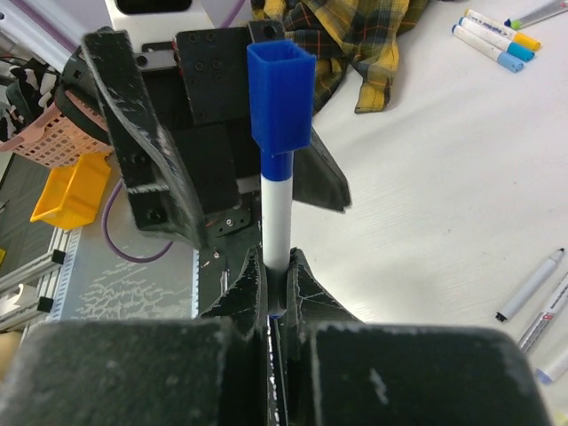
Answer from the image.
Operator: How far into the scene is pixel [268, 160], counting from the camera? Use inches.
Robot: Estimated at 4.0 in.
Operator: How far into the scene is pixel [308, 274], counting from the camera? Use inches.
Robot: Estimated at 4.4 in.
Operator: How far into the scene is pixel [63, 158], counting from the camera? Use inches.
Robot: Estimated at 33.0 in.
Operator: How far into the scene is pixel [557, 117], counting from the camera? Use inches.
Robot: Estimated at 14.3 in.
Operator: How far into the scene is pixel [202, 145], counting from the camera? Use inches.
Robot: Estimated at 7.6 in.
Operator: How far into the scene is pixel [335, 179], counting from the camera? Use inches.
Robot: Estimated at 5.8 in.
